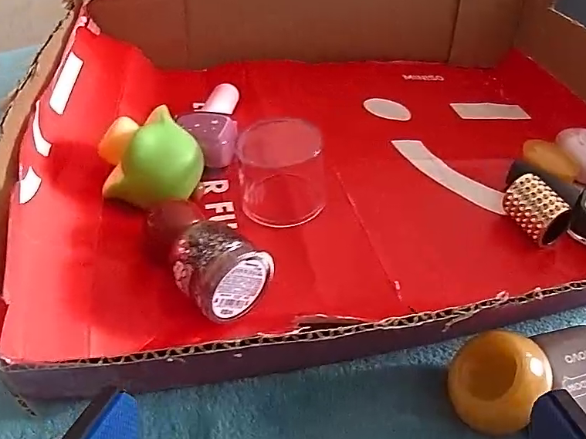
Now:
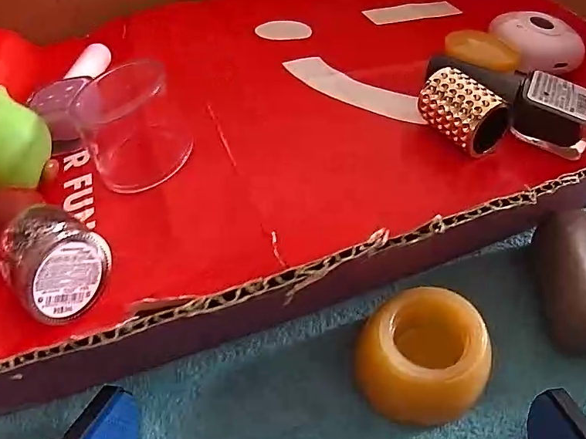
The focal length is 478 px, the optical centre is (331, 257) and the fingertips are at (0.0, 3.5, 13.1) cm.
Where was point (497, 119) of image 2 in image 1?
[562, 221]
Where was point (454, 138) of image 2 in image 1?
[528, 230]
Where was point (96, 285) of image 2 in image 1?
[254, 297]
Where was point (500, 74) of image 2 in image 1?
[563, 182]
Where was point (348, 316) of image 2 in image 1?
[448, 352]
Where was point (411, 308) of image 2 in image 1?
[496, 347]
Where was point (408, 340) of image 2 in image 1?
[493, 373]
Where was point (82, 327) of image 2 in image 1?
[243, 329]
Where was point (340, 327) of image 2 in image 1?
[442, 358]
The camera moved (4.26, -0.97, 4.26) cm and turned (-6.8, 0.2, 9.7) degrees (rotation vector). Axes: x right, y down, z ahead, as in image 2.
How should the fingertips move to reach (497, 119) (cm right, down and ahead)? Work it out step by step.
Same point in image 1: (562, 221)
Lens distortion: too large to triangulate
Estimated depth ≈ 16.9 cm
Right of the camera ≈ 6.3 cm
Down from the camera ≈ -5.3 cm
From the fingertips = (right, down, depth) - fingertips = (6.3, -5.3, 16.9) - (0.0, 3.5, 13.1) = (6.3, -8.8, 3.8) cm
Is that point where the fingertips would close? no
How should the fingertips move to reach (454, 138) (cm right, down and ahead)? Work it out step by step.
Same point in image 1: (528, 230)
Lens distortion: too large to triangulate
Estimated depth ≈ 17.3 cm
Right of the camera ≈ 4.7 cm
Down from the camera ≈ -4.5 cm
From the fingertips = (right, down, depth) - fingertips = (4.7, -4.5, 17.3) - (0.0, 3.5, 13.1) = (4.7, -8.0, 4.2) cm
Is that point where the fingertips would close? no
